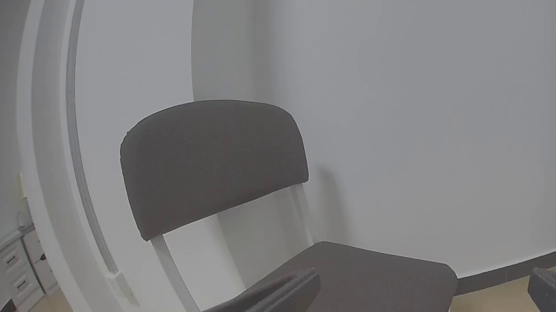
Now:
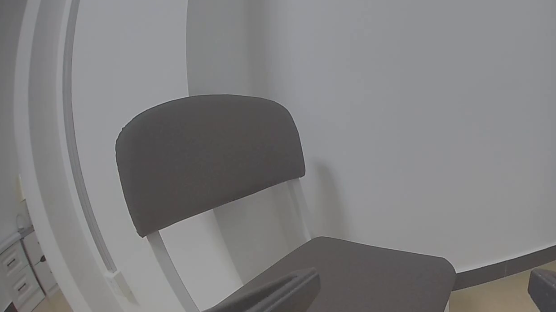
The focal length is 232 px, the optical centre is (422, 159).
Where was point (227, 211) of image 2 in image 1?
[230, 215]
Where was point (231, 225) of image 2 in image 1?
[235, 229]
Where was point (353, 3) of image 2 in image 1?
[357, 10]
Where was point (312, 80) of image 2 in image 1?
[316, 86]
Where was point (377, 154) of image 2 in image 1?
[379, 160]
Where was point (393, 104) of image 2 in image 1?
[396, 110]
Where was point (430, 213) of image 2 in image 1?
[431, 218]
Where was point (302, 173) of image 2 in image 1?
[305, 179]
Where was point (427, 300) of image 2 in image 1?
[429, 305]
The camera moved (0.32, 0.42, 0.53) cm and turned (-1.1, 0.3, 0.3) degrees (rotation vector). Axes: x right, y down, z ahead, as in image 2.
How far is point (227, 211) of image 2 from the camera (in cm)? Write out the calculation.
Same point in image 1: (230, 215)
Lens distortion: too large to triangulate
Depth by eye ≈ 42.4 cm
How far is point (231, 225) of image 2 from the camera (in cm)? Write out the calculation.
Same point in image 1: (235, 229)
Lens distortion: too large to triangulate
Depth by eye ≈ 42.9 cm
